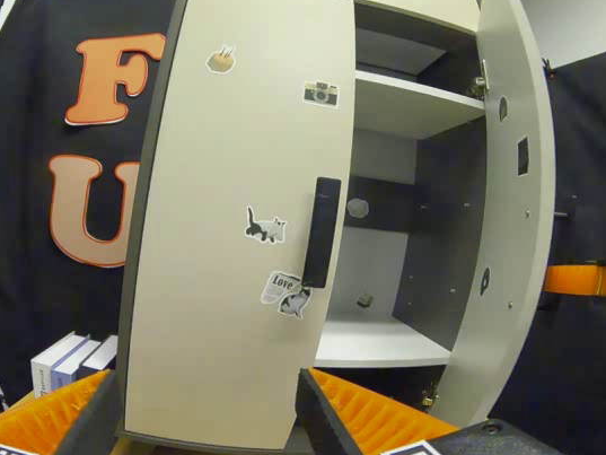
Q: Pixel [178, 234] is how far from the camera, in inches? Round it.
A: 17 in from the camera.
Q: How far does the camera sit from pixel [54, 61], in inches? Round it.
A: Around 29 in.
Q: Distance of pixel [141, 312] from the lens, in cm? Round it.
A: 44 cm from the camera.
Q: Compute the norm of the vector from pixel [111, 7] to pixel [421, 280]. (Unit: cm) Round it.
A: It's about 115 cm.
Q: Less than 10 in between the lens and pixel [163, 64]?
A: No.
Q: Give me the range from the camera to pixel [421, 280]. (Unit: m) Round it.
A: It's 0.72 m away.
